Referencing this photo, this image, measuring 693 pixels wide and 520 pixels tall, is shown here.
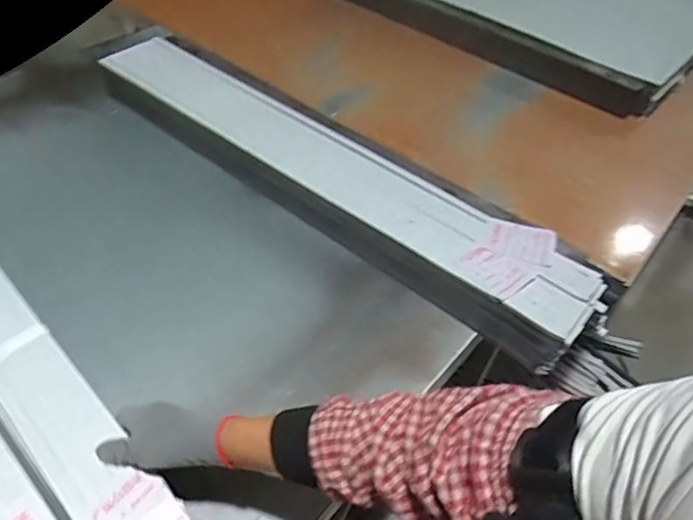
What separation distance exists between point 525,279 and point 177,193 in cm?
68.6

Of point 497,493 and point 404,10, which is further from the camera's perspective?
point 404,10

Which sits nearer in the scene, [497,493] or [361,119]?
[497,493]

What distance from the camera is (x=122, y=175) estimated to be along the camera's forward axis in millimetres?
1063

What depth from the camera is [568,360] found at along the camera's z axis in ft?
5.490

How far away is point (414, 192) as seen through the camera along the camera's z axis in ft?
2.813

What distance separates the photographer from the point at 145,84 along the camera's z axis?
3.301ft

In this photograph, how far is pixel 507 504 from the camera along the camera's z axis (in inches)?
11.88

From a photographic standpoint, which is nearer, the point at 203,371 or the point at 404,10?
the point at 203,371

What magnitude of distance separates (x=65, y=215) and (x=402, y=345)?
0.713 metres

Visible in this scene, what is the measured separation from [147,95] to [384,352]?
65.8cm

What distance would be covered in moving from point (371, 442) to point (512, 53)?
1.112m

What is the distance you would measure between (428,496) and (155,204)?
879mm

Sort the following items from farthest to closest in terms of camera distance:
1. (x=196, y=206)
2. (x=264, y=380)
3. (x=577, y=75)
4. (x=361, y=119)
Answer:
(x=361, y=119), (x=577, y=75), (x=196, y=206), (x=264, y=380)

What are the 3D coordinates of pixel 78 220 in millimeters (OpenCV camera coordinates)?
(-520, -77, 1044)

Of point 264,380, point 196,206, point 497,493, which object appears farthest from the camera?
point 196,206

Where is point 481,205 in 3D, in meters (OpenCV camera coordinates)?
(0.212, -0.086, 0.849)

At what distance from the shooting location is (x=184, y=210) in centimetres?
104.7

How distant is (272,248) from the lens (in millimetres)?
902

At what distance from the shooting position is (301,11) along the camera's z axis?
1.491 m

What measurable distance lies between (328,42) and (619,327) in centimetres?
194.1

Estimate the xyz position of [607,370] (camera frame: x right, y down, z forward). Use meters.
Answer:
(0.804, 0.340, 1.659)

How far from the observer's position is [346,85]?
1470 millimetres
